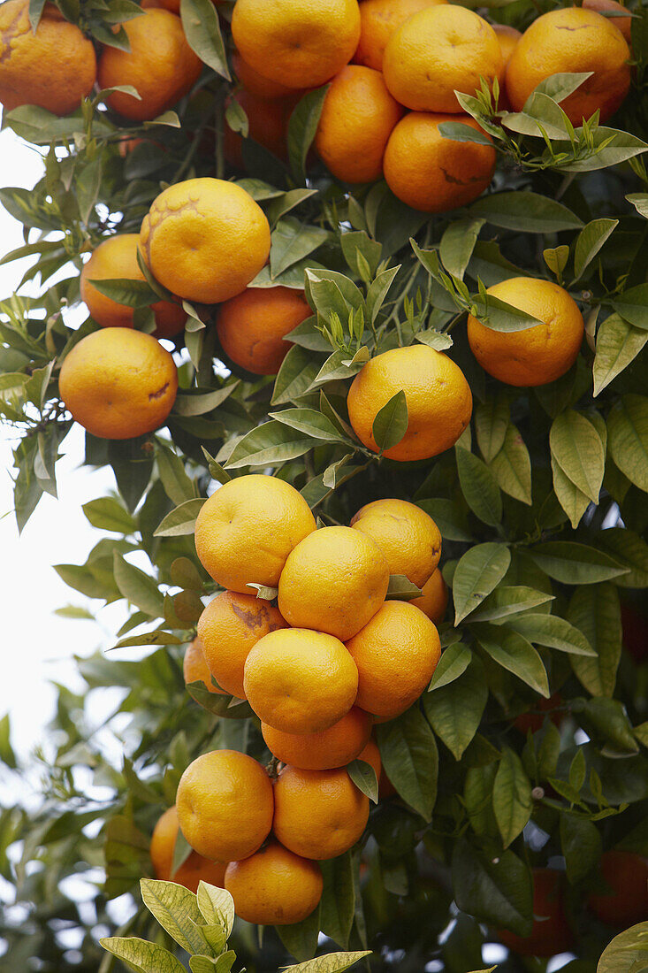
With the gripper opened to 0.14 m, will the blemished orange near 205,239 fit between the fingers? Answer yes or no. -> yes
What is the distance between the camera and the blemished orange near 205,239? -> approximately 25.4 in
